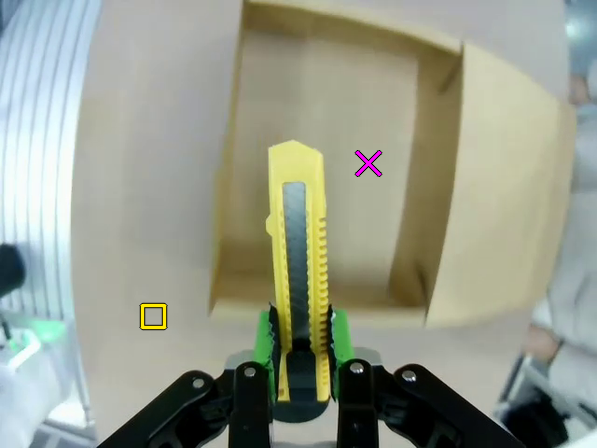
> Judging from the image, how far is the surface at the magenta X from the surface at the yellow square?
Close to 27.7 cm.
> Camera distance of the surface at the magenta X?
Close to 33.2 cm.
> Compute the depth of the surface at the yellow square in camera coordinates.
33.4 cm from the camera.
